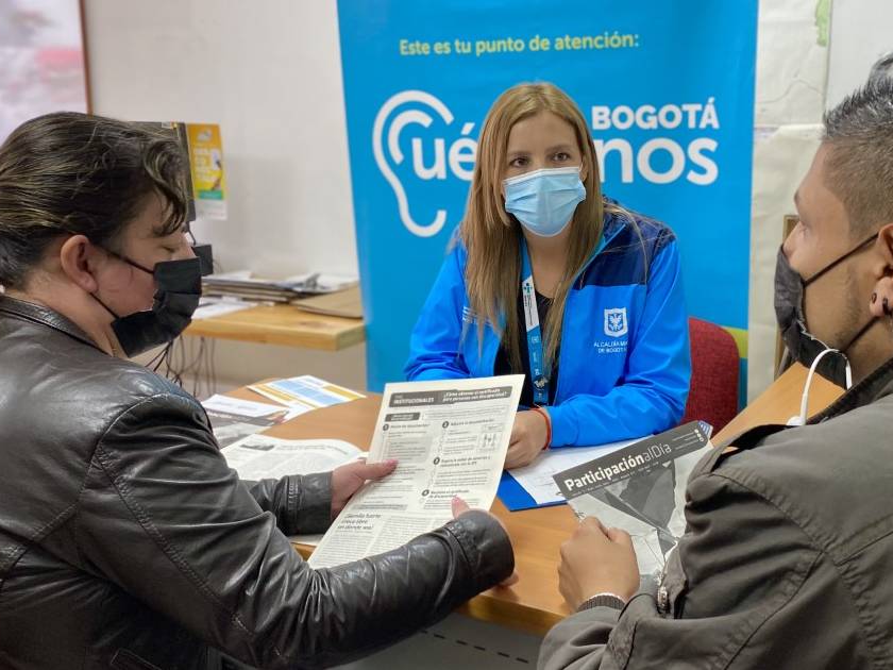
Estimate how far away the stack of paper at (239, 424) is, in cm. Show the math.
Edge pixels: (216, 439), (287, 409)
Real size ≈ 17.3 cm
Apparent size = √((287 − 216)² + (439 − 409)²) = 77 px
Focal length ≈ 900 px
Depth = focal length × real size / apparent size = 900 × 17.3 / 77 = 202.2 cm
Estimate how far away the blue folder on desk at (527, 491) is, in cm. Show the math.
Edge pixels: (496, 495), (557, 486)
Real size ≈ 10.3 cm
Apparent size = √((557 − 496)² + (495 − 486)²) = 62 px
Depth = focal length × real size / apparent size = 900 × 10.3 / 62 = 149.5 cm
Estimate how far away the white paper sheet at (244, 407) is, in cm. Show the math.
Edge pixels: (200, 401), (286, 412)
Real size ≈ 20.0 cm
Apparent size = √((286 − 200)² + (412 − 401)²) = 87 px
Depth = focal length × real size / apparent size = 900 × 20.0 / 87 = 206.9 cm
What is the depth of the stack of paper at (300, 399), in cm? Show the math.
Edge pixels: (248, 386), (365, 396)
Real size ≈ 28.3 cm
Apparent size = √((365 − 248)² + (396 − 386)²) = 117 px
Depth = focal length × real size / apparent size = 900 × 28.3 / 117 = 217.7 cm
